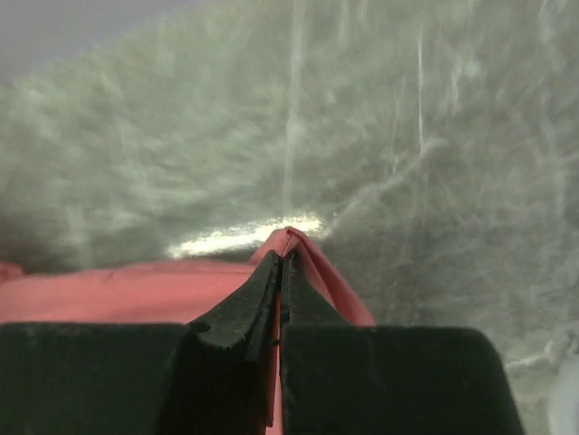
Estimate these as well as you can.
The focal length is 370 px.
between the spot at (443, 394) and the spot at (487, 31) which is further from camera The spot at (487, 31).
Report the depth difference of the spot at (81, 158) with respect to the spot at (498, 274). I need it in metres. 0.128 meters.
What's the depth of the spot at (286, 290) in this frame in metres? 0.101 meters.
Find the distance between the spot at (191, 243) and the camera. I need it in metres. 0.380 meters.
Estimate depth: the spot at (405, 281). I need it in metres. 0.317 meters.
What distance is there between the spot at (286, 290) and the spot at (498, 274) in metres? 0.261 meters.
